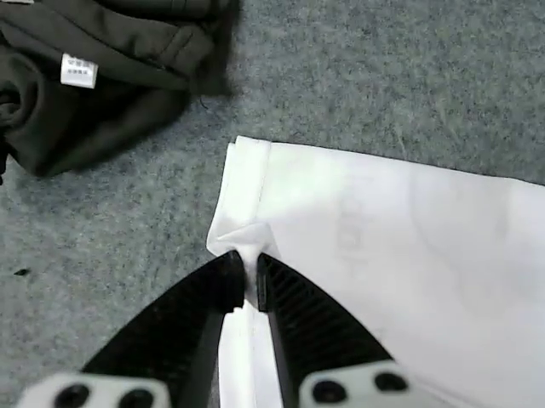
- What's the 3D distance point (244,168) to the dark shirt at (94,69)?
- Roughly 3.5 in
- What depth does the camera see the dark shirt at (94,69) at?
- Roughly 7.4 in
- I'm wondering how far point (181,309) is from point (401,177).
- Roughly 5.8 in
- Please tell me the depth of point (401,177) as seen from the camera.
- Roughly 8.1 in
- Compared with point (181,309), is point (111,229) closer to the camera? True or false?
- False
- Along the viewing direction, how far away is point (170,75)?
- Roughly 8.0 in
